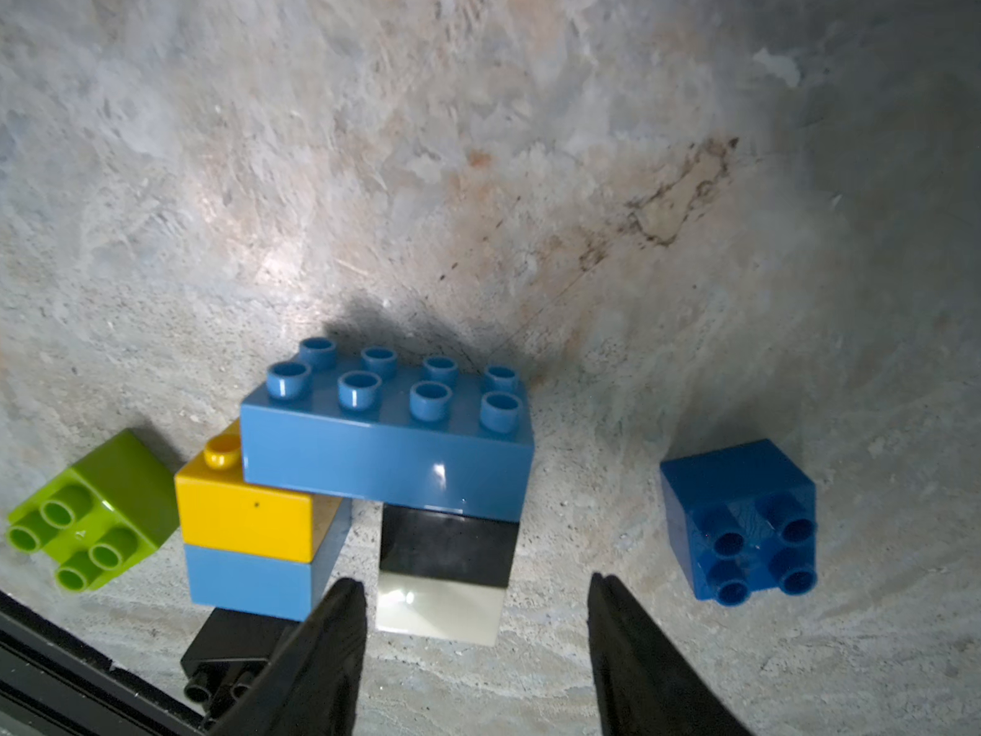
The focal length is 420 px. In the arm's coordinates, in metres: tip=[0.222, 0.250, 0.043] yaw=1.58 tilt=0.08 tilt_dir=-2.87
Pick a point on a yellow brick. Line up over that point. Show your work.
Yellow brick: pixel (236, 517)
Where the gripper would land: (472, 565)
Offset right in the image ≈ -0.060 m
Offset up in the image ≈ 0.010 m
Image right, in the arm's axes = (cos(yaw), sin(yaw)) = (cos(1.58), sin(1.58)) = (-0.009, 1.000)
Image up, in the arm's axes = (-sin(yaw), cos(yaw)) = (-1.000, -0.009)
Move = offset right × image right + offset up × image up = -0.060 × (-0.009, 1.000) + 0.010 × (-1.000, -0.009) = (-0.009, -0.060) m
Goal = tip + move = (0.222, 0.250) + (-0.009, -0.060) = (0.213, 0.190) m
Length of the move = √((-0.009)² + (-0.060)²) = 0.061 m
Lined up already (within 0.02 m)? 0.061 ≥ 0.02, so no
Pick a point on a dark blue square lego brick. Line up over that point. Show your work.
Dark blue square lego brick: pixel (740, 499)
Where the gripper would land: (472, 565)
Offset right in the image ≈ 0.068 m
Offset up in the image ≈ 0.011 m
Image right, in the arm's axes = (cos(yaw), sin(yaw)) = (cos(1.58), sin(1.58)) = (-0.009, 1.000)
Image up, in the arm's axes = (-sin(yaw), cos(yaw)) = (-1.000, -0.009)
Move = offset right × image right + offset up × image up = 0.068 × (-0.009, 1.000) + 0.011 × (-1.000, -0.009) = (-0.012, 0.068) m
Goal = tip + move = (0.222, 0.250) + (-0.012, 0.068) = (0.210, 0.318) m
Length of the move = √((-0.012)² + 0.068²) = 0.069 m
Lined up already (within 0.02 m)? 0.069 ≥ 0.02, so no
